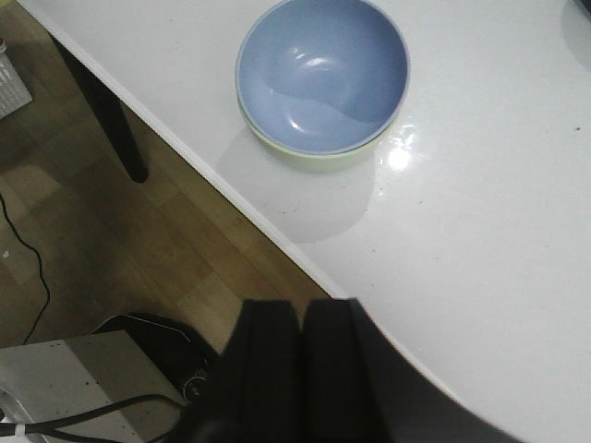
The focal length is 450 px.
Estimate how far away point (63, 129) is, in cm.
129.3
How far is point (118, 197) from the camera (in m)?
1.20
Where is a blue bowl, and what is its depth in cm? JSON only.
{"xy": [323, 65], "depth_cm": 40.9}
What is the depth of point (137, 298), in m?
1.08
